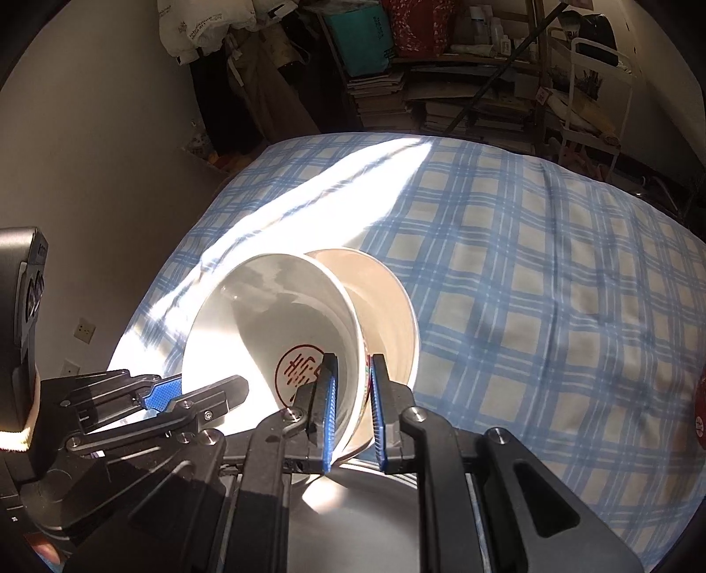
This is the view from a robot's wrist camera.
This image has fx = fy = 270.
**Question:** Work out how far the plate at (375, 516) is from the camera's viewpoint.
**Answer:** 136 mm

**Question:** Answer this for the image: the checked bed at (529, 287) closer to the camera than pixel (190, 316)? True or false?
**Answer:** true

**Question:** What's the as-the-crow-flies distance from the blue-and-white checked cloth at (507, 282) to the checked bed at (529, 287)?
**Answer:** 21 mm

